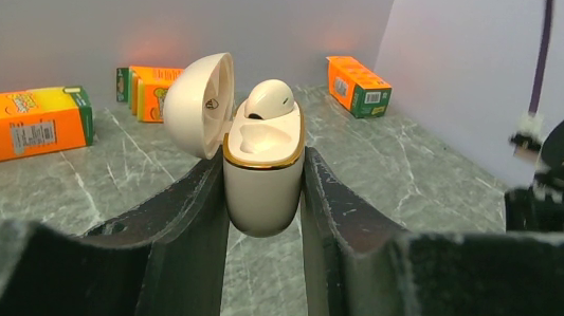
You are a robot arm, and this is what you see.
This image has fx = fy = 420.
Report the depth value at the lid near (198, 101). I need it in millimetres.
108 millimetres.
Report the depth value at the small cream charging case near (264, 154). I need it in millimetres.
112 millimetres.
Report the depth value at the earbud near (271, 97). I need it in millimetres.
134 millimetres.
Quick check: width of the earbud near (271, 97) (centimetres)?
1.5 centimetres.
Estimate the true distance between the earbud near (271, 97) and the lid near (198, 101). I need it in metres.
0.031 metres.
